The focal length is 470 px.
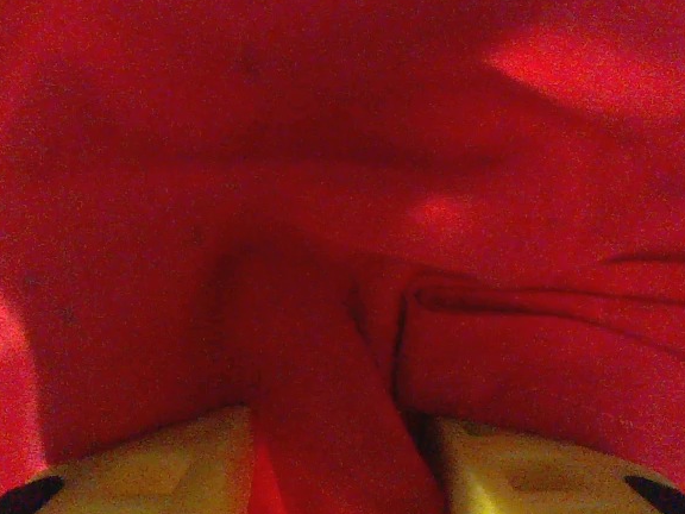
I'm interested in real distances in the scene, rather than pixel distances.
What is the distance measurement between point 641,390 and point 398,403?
3.9 centimetres

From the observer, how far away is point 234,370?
80 millimetres

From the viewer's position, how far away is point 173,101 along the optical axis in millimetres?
70

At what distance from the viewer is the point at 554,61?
67mm

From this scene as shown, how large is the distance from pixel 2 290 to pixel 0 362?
1.4cm

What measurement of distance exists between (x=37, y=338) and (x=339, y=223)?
0.053 metres

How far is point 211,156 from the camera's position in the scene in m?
0.073

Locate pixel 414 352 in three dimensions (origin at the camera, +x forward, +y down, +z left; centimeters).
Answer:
(7.9, 1.6, -1.2)

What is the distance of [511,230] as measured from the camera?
0.072m

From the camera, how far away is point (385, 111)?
0.234 feet

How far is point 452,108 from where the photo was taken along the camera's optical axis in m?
0.071

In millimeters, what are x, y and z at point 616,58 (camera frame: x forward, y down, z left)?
(67, -28, -39)

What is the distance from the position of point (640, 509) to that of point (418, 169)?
0.053m

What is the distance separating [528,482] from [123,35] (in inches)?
3.52

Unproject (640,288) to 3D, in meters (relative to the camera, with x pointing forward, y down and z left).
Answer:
(0.076, 0.005, -0.048)

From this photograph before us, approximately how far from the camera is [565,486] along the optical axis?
0.066 metres

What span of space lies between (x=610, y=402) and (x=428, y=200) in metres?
0.045

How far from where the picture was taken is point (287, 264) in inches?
3.07
